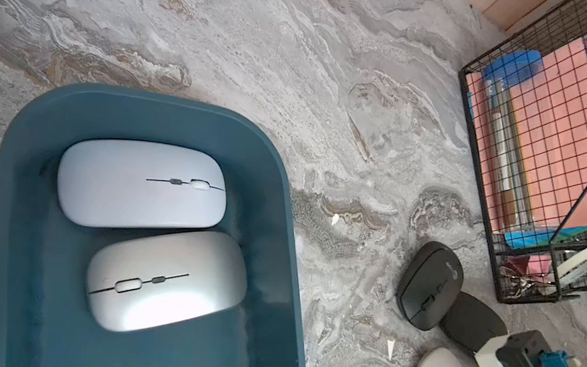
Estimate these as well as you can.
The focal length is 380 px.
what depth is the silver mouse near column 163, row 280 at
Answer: Approximately 243 millimeters.
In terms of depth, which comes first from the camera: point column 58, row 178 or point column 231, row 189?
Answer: Point column 58, row 178.
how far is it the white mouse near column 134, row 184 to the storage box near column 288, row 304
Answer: Approximately 128 millimeters.
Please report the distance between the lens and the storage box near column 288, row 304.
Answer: Approximately 250 millimeters.
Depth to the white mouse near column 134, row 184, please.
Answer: Approximately 253 millimeters.
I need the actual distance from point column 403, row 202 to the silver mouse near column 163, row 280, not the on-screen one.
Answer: Approximately 277 millimeters.
